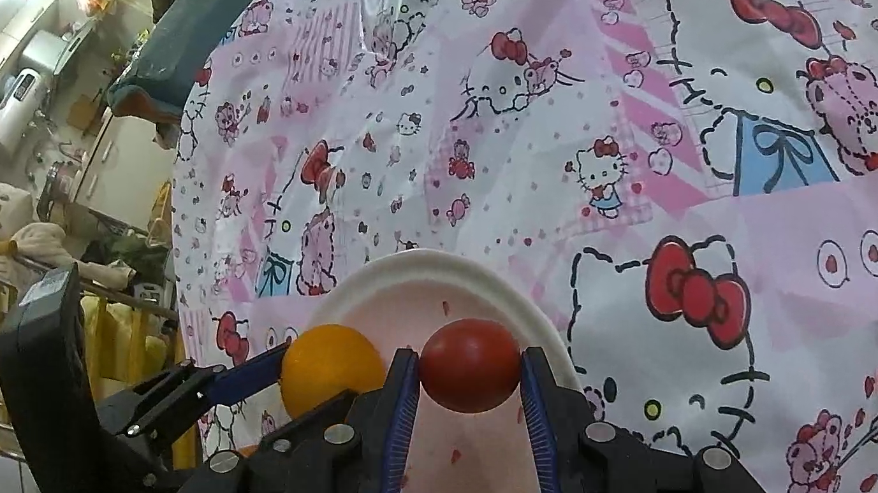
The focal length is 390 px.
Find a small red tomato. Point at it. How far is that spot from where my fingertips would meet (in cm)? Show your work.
Where the fingertips would meet: pixel (472, 369), depth ≈ 12.9 cm
Small red tomato: pixel (469, 364), depth ≈ 11.4 cm
Ahead = object depth - fingertip depth = 11.4 - 12.9 = -1.5 cm
Right of the fingertips ≈ -0.1 cm
Down from the fingertips ≈ -0.6 cm
Distance = √(ahead² + right² + down²) = √((-1.5)² + (-0.1)² + (-0.6)²) = 1.6 cm
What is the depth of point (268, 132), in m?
0.352
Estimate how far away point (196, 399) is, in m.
0.157
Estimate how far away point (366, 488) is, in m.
0.063
